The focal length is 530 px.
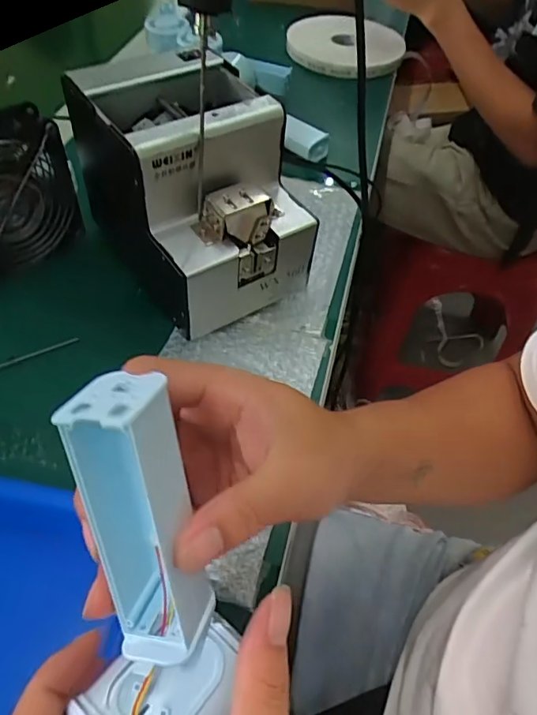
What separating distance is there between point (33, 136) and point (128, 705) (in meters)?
0.40

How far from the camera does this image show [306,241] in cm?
42.9

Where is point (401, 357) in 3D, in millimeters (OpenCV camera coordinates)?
(354, 1, 1402)

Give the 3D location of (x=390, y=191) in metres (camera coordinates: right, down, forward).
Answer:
(0.206, -0.280, 0.888)

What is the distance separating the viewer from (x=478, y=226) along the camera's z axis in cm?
89.8

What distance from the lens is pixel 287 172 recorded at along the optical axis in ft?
1.91

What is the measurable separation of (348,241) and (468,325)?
1.04 meters

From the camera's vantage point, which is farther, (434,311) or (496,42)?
(434,311)

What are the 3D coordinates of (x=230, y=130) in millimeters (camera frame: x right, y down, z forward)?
(-28, -166, 386)

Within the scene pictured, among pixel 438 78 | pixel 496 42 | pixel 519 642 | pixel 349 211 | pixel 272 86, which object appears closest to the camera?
pixel 519 642

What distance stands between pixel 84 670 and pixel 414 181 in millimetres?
861

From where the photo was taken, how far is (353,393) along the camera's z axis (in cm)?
124.3

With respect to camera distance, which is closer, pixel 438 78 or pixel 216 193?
pixel 216 193

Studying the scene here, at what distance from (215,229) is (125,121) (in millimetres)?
138

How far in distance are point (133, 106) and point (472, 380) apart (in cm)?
34.6

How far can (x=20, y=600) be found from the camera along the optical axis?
1.036ft

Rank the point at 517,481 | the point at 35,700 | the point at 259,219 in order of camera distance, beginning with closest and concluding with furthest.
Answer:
the point at 35,700
the point at 517,481
the point at 259,219

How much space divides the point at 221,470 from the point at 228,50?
0.64 metres

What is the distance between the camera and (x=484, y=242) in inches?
35.95

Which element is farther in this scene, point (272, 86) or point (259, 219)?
point (272, 86)

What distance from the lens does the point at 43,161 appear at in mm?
436

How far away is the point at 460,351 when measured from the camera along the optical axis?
1405mm

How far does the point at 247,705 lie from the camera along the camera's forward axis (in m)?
0.18
